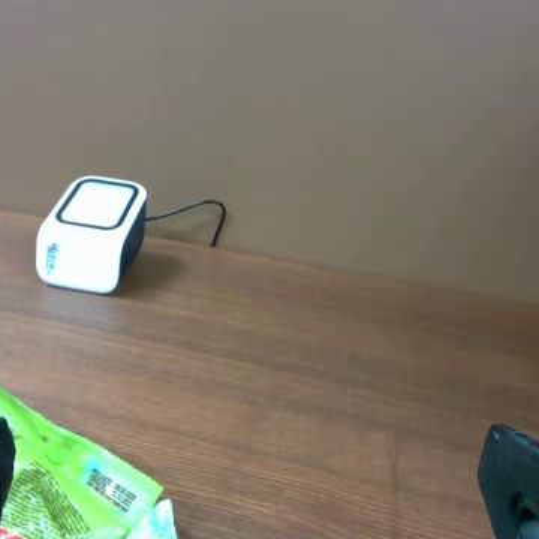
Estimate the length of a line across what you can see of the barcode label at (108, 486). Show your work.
True size ≈ 3.1 cm
Opposite edges: (88, 472), (133, 505)
Size in the image = √((133 - 88)² + (505 - 472)²) = 56 px
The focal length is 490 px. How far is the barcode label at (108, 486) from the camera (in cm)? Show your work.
Depth = focal length · true size / size in the image = 490 · 3.1 / 56 = 27.1 cm
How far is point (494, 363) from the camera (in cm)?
47.2
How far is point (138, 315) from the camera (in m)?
0.473
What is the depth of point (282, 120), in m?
0.566
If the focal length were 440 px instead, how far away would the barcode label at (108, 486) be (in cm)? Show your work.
Depth = focal length · true size / size in the image = 440 · 3.1 / 56 = 24.4 cm
